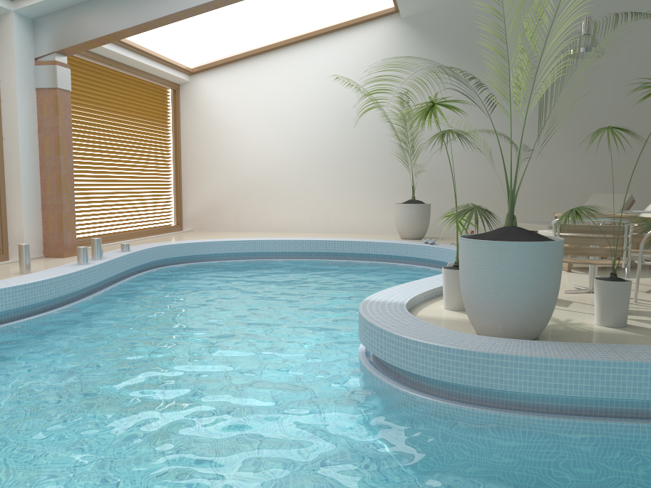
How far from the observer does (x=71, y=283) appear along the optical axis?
6.49m

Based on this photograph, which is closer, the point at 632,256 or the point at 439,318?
the point at 439,318

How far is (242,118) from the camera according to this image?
42.3 feet

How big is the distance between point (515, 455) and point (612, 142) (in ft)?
33.4

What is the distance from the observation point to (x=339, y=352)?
468cm

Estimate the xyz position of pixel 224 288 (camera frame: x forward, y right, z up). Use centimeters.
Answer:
(752, -120, -53)

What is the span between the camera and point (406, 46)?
39.8 ft

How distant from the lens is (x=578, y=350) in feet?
11.3

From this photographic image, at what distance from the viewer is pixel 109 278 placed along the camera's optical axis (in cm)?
782

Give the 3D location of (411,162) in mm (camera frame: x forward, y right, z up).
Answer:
(11197, 1517, 1440)

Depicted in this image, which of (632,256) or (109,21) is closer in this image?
(109,21)

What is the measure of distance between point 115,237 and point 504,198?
7.11 meters

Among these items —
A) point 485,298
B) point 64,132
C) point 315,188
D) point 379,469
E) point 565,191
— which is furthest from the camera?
point 315,188

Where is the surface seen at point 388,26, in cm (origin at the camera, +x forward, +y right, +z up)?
(1217, 122, 418)

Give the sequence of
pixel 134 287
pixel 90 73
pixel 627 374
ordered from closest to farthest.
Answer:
1. pixel 627 374
2. pixel 134 287
3. pixel 90 73

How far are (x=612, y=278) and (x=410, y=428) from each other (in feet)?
6.82

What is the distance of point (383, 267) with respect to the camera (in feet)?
31.1

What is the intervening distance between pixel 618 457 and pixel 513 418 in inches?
23.2

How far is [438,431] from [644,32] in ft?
35.3

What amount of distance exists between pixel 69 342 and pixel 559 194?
31.3ft

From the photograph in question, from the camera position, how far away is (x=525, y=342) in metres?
3.61

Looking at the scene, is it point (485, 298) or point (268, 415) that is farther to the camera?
point (485, 298)

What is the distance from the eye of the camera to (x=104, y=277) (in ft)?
24.1
